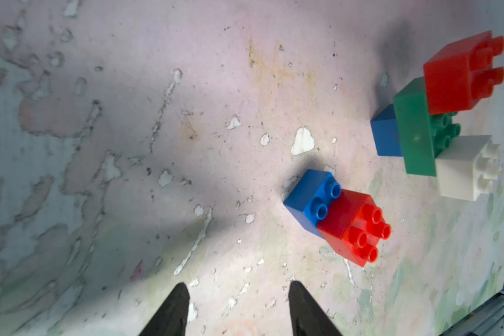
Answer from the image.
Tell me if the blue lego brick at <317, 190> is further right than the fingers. yep
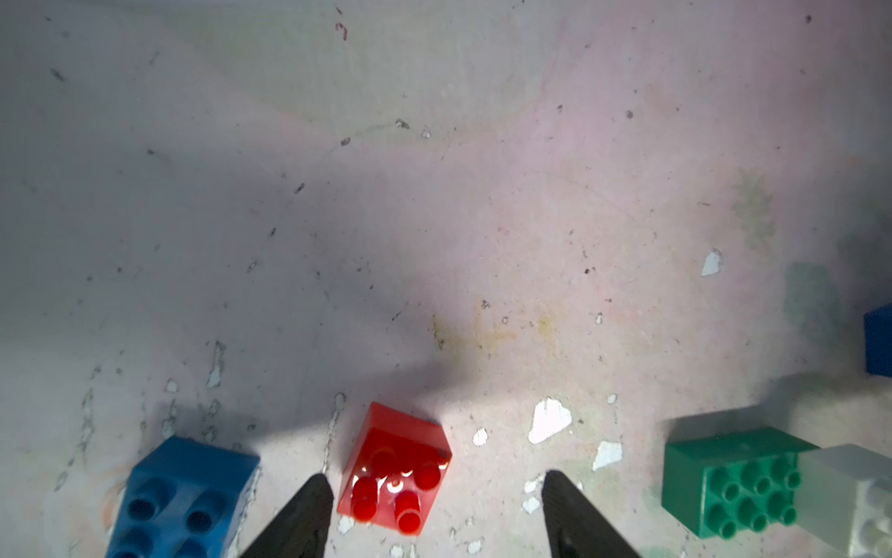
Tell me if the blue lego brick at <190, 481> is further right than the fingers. nope
